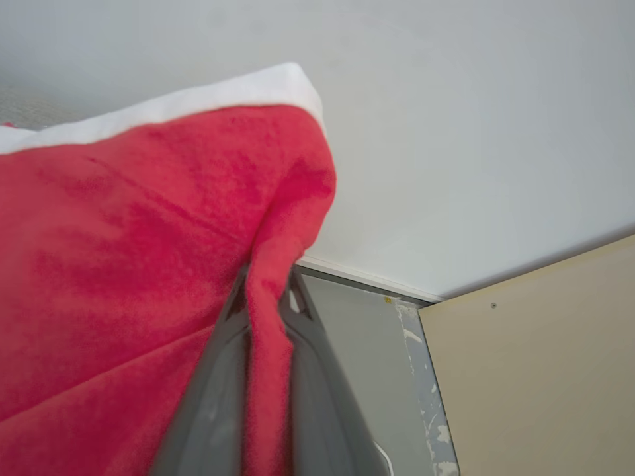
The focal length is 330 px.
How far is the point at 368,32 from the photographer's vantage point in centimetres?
32.7

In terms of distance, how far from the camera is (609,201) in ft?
1.916

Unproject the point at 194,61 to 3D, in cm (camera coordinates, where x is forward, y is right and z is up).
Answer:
(32.0, -12.1, 17.5)

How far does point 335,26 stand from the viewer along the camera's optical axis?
318mm

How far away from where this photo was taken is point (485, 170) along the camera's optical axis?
494mm

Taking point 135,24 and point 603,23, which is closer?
point 135,24

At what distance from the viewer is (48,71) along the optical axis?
300 millimetres

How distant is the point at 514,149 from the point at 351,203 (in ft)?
0.738

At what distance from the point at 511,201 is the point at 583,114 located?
0.497 ft

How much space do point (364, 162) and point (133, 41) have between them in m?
0.293

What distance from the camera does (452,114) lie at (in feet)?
1.356

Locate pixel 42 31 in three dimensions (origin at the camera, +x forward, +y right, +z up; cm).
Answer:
(27.3, -24.9, 19.0)

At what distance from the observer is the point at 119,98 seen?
334mm

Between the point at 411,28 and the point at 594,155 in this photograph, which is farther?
the point at 594,155

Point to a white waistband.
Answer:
(68, 134)

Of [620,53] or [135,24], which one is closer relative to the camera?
[135,24]

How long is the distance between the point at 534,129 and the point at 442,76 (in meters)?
0.162

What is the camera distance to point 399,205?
20.95 inches
